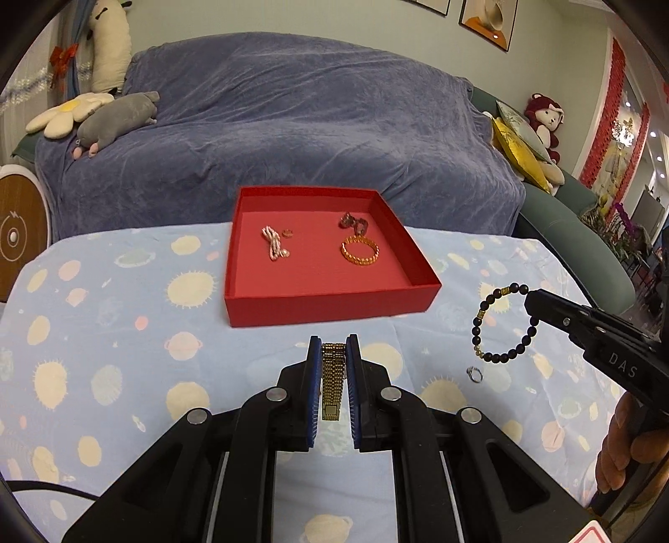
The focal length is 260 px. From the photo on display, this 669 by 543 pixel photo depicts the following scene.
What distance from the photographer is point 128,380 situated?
185 mm

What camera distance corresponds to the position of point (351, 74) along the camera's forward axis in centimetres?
96.4

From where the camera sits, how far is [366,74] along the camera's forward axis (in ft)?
3.25

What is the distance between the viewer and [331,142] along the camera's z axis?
2.615 ft

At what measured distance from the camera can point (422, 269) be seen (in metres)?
0.33

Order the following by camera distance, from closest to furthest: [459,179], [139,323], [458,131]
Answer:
[139,323], [459,179], [458,131]

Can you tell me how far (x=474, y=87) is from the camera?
1.21 m

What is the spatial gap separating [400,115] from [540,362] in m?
1.22

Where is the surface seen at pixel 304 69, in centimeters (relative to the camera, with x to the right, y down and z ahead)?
(-14.9, -98.6, 90.1)

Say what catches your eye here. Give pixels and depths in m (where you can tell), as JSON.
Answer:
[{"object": "red tray", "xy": [330, 307], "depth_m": 0.271}, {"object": "counter", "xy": [126, 334], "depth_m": 0.218}, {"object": "gold watch", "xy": [333, 381], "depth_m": 0.115}, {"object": "dark bead bracelet", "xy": [502, 324]}]

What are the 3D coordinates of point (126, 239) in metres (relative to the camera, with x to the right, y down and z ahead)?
(-0.346, -0.068, 0.321)

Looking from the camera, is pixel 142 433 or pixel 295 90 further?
pixel 295 90

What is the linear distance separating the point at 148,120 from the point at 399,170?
1146 millimetres

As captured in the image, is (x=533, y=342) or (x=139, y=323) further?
(x=533, y=342)

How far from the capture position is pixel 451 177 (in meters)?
0.90

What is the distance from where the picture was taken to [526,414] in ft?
0.75

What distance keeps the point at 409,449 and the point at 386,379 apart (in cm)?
3.4

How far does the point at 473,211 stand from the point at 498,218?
18.0 cm
